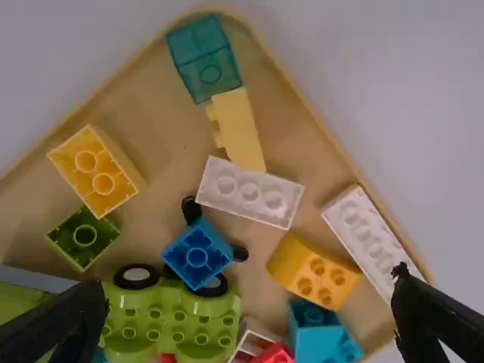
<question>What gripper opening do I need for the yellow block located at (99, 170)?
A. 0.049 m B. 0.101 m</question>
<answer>A</answer>
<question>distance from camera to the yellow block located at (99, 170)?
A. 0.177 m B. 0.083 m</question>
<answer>A</answer>
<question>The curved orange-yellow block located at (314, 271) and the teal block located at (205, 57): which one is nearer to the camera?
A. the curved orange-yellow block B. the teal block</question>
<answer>B</answer>
